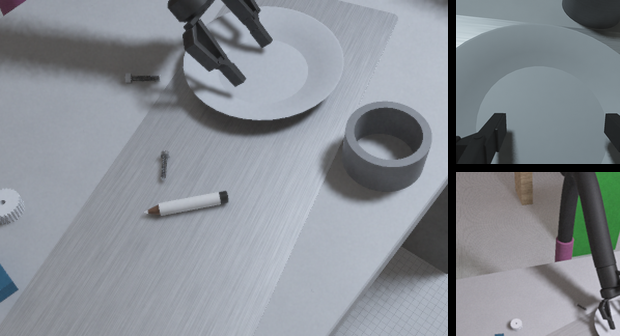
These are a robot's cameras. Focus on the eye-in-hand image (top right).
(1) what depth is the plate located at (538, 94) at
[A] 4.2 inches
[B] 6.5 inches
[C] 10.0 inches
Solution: [B] 6.5 inches
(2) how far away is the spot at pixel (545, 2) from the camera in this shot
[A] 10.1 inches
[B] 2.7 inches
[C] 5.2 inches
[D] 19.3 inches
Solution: [A] 10.1 inches
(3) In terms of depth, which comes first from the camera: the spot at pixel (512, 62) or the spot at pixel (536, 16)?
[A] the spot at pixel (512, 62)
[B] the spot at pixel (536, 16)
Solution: [A] the spot at pixel (512, 62)
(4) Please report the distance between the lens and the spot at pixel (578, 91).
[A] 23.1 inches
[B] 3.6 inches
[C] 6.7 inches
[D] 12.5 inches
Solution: [C] 6.7 inches
